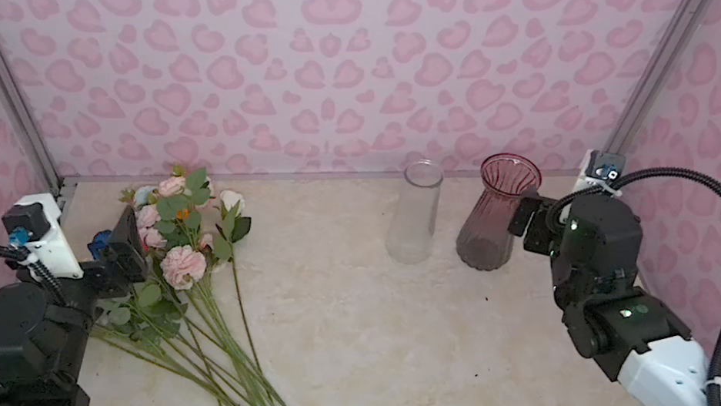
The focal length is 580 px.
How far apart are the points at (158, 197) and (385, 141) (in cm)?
47.9
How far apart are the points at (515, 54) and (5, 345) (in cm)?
95.1
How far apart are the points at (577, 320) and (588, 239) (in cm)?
8.1
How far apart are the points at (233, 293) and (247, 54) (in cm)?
43.4
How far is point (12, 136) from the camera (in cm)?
113.0
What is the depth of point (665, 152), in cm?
108.0
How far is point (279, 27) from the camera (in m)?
1.011
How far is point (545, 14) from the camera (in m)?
0.999
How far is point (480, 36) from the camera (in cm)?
102.7
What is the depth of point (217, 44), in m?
1.029
